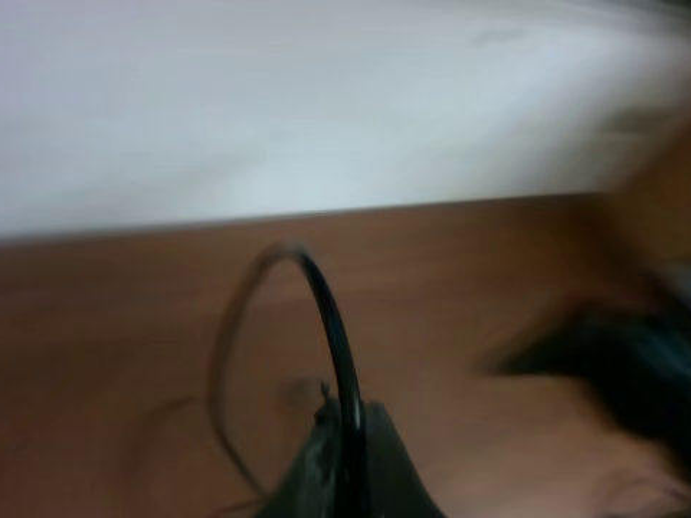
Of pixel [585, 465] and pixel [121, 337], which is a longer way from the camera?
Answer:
Pixel [585, 465].
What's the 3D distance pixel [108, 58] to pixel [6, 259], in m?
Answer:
0.303 m.
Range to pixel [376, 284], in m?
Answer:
0.743 m.
